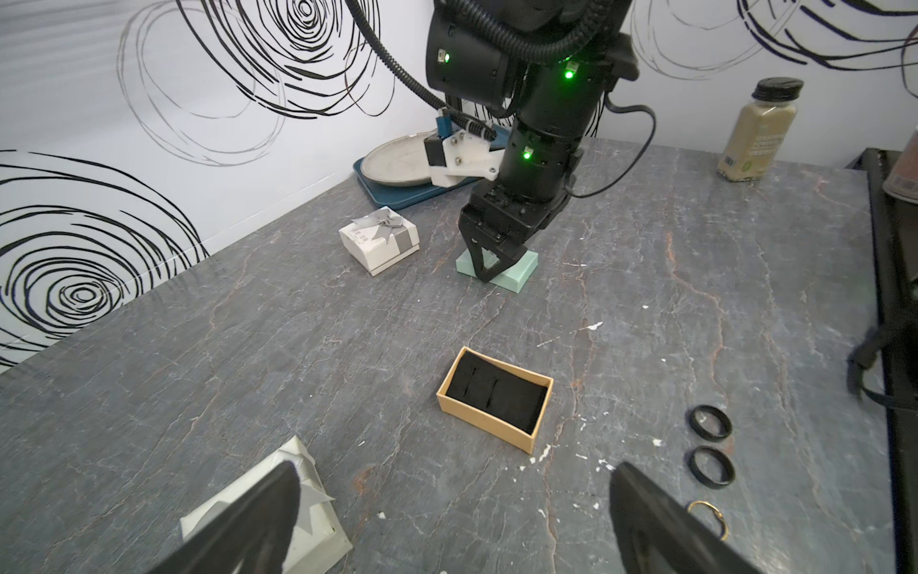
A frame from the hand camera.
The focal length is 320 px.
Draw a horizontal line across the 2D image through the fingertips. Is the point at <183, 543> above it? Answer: no
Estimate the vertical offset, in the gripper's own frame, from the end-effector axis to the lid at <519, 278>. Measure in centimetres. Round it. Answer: 6 centimetres down
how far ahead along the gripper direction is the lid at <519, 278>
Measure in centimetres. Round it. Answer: roughly 25 centimetres
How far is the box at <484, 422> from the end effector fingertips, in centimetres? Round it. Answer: roughly 15 centimetres
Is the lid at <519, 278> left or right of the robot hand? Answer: right
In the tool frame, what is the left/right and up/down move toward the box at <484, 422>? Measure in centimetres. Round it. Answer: 2 centimetres right and 10 centimetres down
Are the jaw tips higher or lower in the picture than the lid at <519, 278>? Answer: lower
